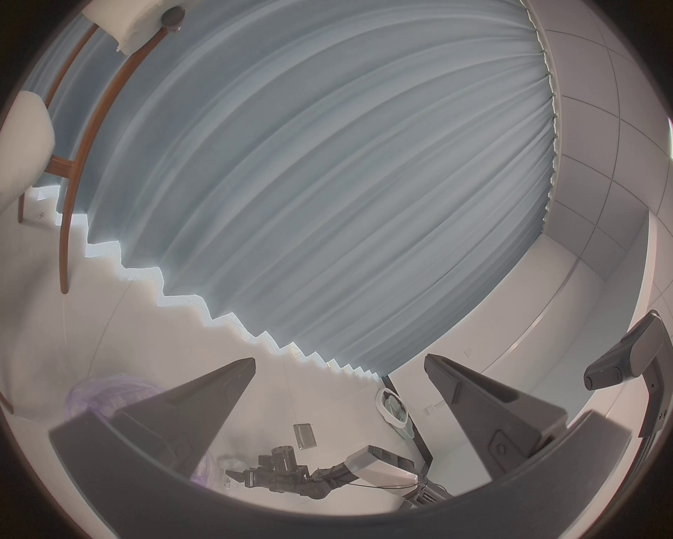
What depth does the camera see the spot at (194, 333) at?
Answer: 0.575 m.
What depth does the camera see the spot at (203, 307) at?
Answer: 0.692 m.
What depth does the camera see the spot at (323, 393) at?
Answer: 0.978 m.
